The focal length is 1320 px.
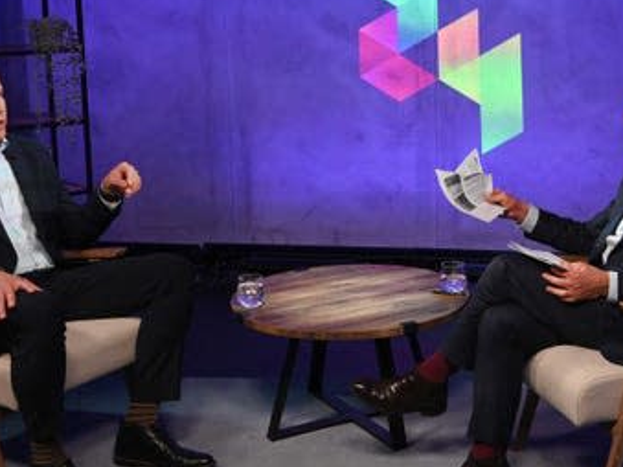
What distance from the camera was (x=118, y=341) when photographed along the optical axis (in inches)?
160

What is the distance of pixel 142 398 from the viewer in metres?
4.12

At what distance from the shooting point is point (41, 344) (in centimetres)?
377

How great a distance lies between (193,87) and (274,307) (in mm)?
2691

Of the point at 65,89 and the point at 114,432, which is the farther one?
the point at 65,89

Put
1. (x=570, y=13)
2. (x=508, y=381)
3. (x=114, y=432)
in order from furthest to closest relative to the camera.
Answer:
1. (x=570, y=13)
2. (x=114, y=432)
3. (x=508, y=381)

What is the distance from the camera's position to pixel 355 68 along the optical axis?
6411 millimetres

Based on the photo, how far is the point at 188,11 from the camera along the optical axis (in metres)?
6.52

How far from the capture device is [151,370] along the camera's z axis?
4098 millimetres

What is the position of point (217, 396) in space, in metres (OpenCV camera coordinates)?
(-0.34, 0.58, 4.75)

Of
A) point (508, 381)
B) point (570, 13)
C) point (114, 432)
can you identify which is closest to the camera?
point (508, 381)

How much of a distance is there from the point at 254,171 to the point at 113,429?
95.2 inches

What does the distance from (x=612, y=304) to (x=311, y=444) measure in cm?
115

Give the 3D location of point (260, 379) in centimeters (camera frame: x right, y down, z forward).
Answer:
(-19, 54, 493)

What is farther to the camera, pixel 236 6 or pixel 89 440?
pixel 236 6

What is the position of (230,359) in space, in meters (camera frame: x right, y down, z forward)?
(-0.32, 0.49, 5.20)

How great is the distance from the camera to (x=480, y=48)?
246 inches

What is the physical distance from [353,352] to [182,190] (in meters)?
1.82

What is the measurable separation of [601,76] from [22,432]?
3.23 metres

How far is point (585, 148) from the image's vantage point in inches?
247

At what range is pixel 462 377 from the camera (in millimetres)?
4882

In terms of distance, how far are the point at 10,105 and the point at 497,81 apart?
7.88ft

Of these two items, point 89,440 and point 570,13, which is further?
point 570,13
